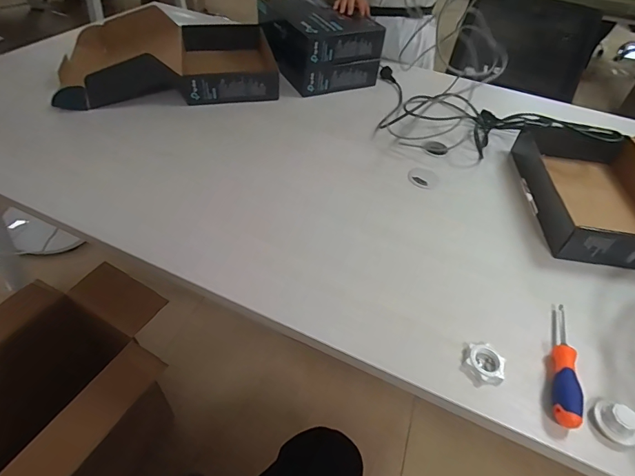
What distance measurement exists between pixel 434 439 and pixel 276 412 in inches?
19.95

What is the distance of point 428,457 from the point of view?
1211mm

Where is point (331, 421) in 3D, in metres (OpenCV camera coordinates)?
(0.043, 0.593, 1.326)

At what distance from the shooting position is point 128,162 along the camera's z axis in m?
1.248

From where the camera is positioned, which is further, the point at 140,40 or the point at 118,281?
the point at 140,40

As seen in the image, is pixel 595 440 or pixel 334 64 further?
pixel 334 64

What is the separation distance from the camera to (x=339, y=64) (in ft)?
3.336

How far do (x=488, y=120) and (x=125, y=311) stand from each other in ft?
3.318

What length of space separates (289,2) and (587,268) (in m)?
0.998

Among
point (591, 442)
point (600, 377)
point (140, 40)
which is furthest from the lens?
point (140, 40)

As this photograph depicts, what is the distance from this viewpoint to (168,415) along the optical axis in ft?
3.959

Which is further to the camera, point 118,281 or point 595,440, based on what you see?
point 118,281

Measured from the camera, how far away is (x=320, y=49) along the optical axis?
0.951 metres

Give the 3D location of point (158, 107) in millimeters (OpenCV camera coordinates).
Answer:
(-440, -363, 1040)

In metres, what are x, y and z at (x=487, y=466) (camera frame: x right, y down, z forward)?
(0.491, 0.655, 1.185)

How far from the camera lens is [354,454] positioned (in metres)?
0.752

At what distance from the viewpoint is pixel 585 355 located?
22.66 inches

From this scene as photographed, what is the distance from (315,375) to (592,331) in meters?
0.932

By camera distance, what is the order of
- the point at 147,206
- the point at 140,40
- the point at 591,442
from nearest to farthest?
the point at 591,442 < the point at 140,40 < the point at 147,206

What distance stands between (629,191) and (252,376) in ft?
3.923

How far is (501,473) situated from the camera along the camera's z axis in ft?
3.853

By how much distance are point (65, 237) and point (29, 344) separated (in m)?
0.712

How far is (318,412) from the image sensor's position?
52.87 inches
